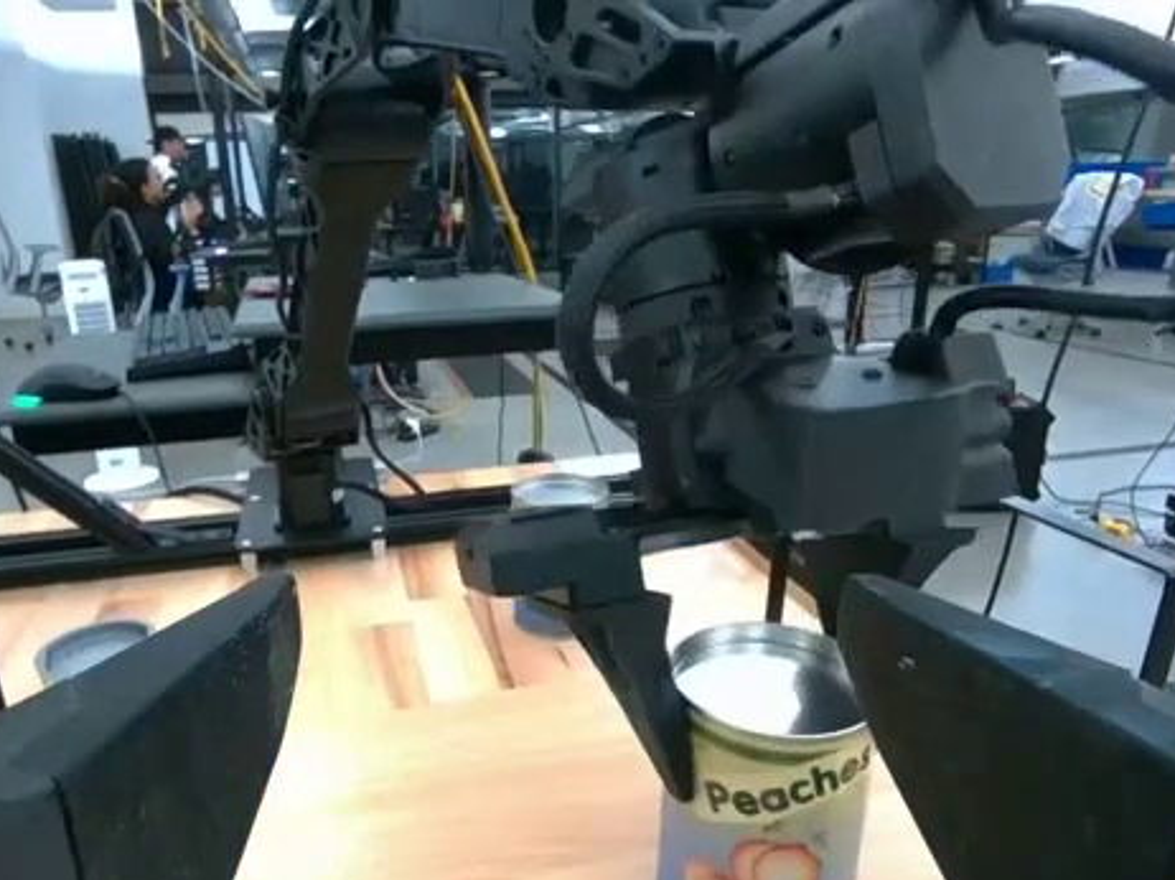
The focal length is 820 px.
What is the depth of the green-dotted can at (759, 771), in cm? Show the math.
Physical size ≈ 5.4 cm
Edges: (695, 767), (868, 779)
Size in the image = √((868 − 695)² + (779 − 767)²) = 173 px
Distance = focal length × physical size / size in the image = 820 × 5.4 / 173 = 25.6 cm
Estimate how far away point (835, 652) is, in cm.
28.4
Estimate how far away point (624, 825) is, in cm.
34.3
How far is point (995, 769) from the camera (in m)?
0.078
